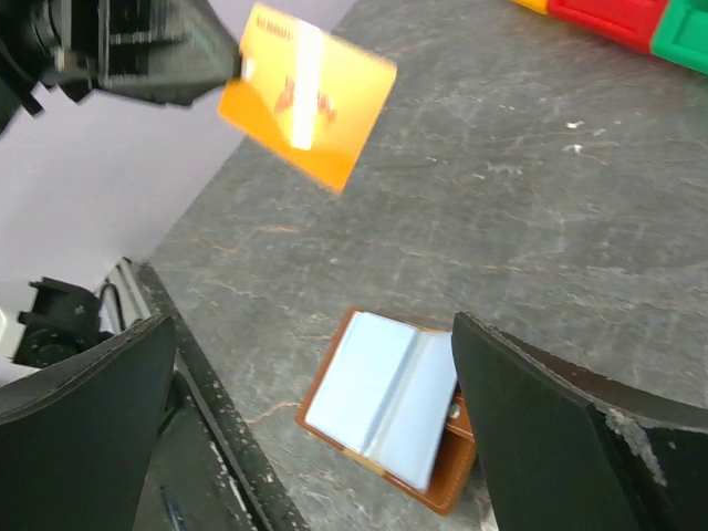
**Question:** the depth at the spot at pixel (685, 285)? No need to be exact. Say it as you would aloud.
**Answer:** Twenty-seven centimetres.

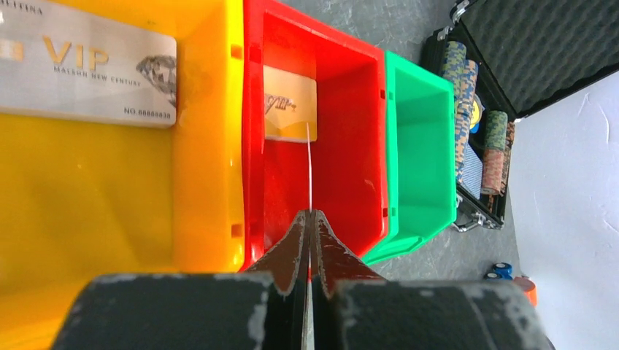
**Question:** the depth at the spot at pixel (347, 187)? No need to be exact. Say it as you would aloud.
**Answer:** Twenty-five centimetres.

